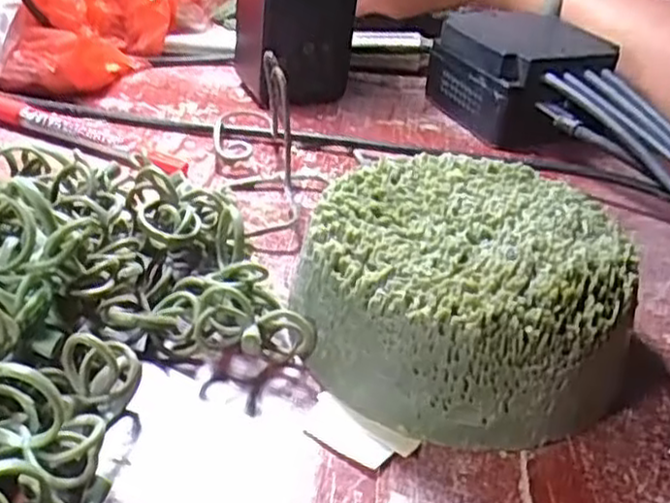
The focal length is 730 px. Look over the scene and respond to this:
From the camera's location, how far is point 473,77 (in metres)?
0.392

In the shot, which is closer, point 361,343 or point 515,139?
point 361,343

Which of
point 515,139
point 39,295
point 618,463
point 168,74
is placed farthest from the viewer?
point 168,74

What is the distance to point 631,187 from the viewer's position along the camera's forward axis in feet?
1.128

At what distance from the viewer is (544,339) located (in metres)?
0.202

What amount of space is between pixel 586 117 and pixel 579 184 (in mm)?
32

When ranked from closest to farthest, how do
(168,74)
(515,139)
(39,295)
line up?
(39,295)
(515,139)
(168,74)

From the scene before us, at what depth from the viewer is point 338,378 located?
8.75 inches

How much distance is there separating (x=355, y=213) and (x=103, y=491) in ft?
0.372

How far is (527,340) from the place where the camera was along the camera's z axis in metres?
0.200

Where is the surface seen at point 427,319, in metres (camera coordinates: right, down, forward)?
(0.025, 0.019, 0.200)

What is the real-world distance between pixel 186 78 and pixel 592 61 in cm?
22.5

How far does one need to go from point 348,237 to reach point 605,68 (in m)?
0.218

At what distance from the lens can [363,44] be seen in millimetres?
465

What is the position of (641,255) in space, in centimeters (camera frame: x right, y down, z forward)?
(12.8, 0.2, 31.4)

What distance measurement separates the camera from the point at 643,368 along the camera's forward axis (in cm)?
25.2

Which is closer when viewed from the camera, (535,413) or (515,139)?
(535,413)

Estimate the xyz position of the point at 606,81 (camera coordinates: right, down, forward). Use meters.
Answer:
(0.133, -0.084, 0.369)

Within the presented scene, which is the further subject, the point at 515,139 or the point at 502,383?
the point at 515,139

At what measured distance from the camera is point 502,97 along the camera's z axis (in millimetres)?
372

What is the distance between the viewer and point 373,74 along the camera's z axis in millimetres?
461

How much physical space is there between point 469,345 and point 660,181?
0.591 ft

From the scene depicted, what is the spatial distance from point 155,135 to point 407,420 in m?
0.217
